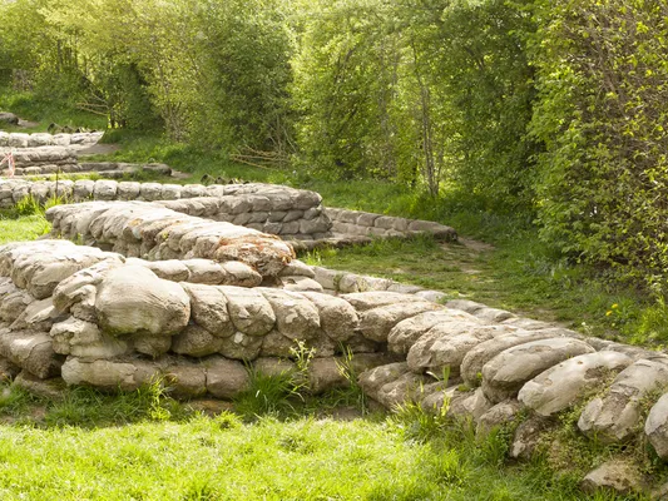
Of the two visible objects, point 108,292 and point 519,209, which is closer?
point 108,292

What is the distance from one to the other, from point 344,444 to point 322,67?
16771 millimetres

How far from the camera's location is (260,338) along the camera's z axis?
20.3 ft

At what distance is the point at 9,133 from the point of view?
2872 cm

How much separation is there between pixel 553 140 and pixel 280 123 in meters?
13.3

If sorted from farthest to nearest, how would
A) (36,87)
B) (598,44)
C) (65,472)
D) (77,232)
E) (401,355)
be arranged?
(36,87)
(77,232)
(598,44)
(401,355)
(65,472)

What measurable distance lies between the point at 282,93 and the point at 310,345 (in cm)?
1826

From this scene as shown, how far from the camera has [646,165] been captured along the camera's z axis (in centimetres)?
979

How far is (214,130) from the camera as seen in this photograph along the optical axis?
2455 centimetres

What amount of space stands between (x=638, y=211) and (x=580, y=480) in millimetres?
4799

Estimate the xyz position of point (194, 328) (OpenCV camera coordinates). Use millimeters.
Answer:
(-1000, 563, 6009)

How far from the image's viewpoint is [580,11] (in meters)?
10.1

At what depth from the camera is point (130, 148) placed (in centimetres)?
2718

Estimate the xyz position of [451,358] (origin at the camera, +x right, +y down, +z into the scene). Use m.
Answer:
(0.80, 0.73, 5.65)

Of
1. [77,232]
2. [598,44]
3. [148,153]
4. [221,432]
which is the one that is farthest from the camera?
[148,153]

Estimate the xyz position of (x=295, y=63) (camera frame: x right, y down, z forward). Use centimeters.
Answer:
(-101, -486, 2166)

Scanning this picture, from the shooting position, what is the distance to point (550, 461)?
4517mm

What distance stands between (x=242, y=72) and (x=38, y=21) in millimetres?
20887

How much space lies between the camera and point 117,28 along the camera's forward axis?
2890 centimetres

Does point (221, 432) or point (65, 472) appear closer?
point (65, 472)

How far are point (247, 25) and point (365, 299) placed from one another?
18.3 meters

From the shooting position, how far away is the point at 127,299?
226 inches

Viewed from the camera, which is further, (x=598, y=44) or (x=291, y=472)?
(x=598, y=44)
